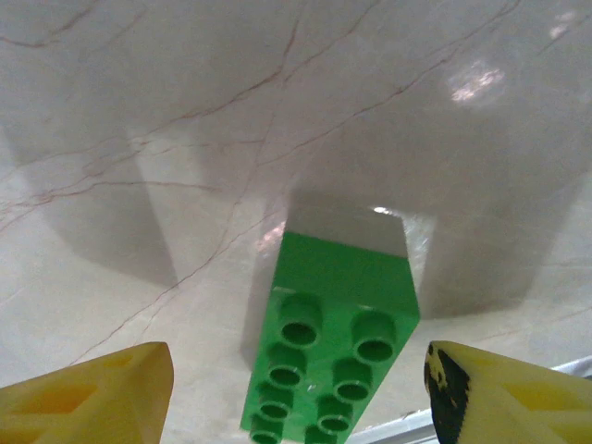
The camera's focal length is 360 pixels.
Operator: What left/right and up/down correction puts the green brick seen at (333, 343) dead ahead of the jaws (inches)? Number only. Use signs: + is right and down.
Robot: [0.3, -0.5]
